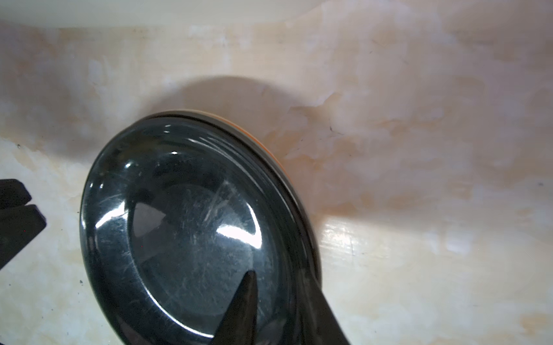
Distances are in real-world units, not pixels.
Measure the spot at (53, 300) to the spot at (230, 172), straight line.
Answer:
Around 0.258 m, point to point.
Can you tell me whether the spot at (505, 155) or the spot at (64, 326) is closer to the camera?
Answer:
The spot at (505, 155) is the nearer one.
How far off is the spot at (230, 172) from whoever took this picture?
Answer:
Roughly 0.111 m from the viewpoint.
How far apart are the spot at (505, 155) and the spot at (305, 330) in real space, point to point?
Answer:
It comes to 0.121 m.
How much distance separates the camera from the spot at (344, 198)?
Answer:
Roughly 0.130 m.
